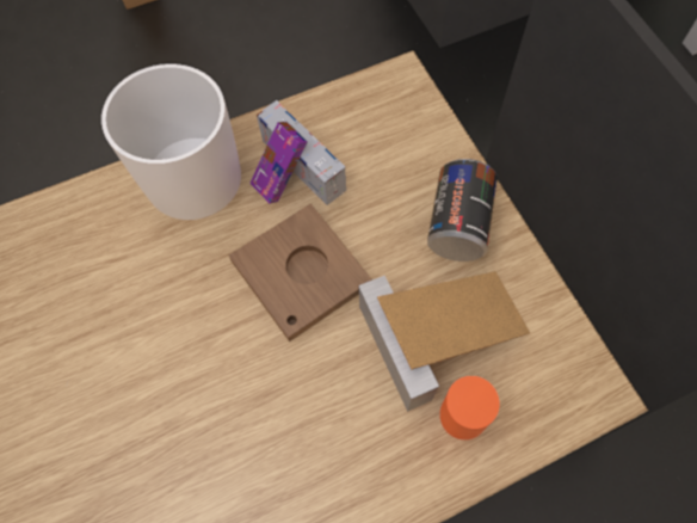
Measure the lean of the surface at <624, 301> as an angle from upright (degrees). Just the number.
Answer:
0
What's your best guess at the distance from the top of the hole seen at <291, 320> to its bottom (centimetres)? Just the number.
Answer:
1.7
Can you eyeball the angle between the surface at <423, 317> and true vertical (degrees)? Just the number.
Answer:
64
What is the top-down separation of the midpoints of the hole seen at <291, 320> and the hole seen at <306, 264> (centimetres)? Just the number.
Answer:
7.3
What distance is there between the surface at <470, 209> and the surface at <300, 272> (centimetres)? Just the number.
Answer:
22.4
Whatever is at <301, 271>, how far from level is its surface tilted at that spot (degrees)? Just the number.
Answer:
0
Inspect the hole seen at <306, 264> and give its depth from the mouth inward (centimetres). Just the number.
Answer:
1.5
